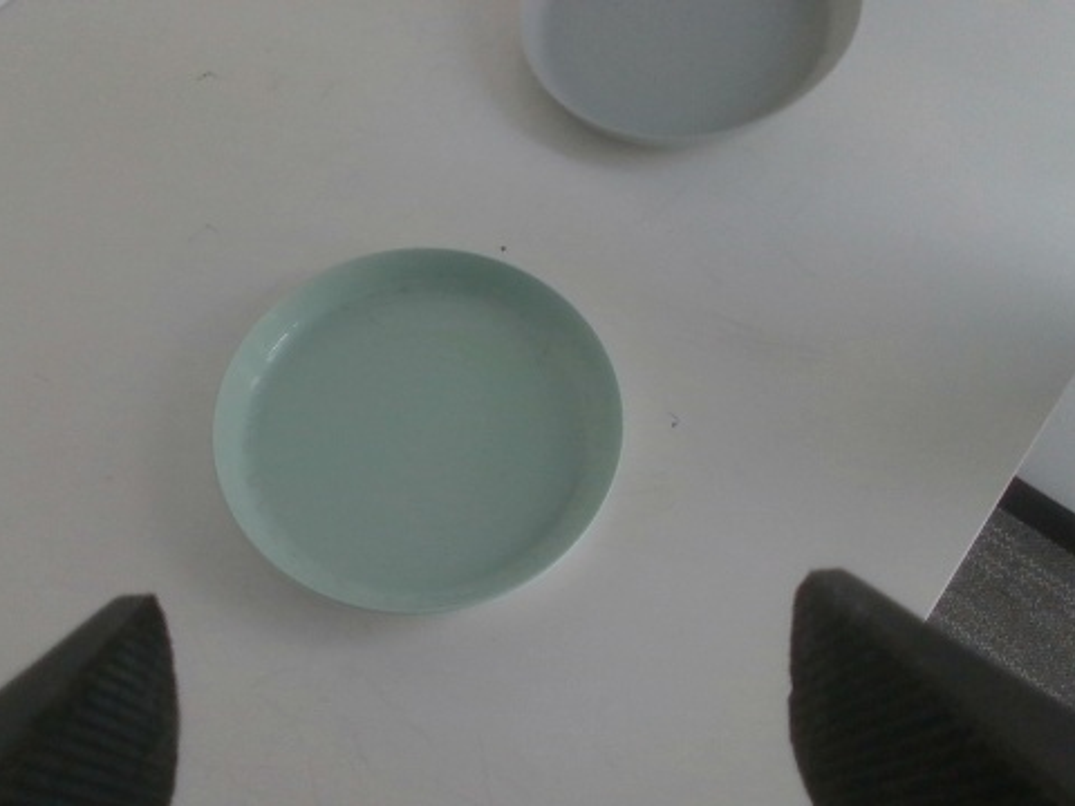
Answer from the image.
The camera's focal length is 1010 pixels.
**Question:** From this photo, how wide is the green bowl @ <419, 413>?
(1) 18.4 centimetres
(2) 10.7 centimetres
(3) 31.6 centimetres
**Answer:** 1

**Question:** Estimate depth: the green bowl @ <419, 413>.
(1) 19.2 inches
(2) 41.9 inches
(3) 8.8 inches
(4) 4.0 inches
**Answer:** 1

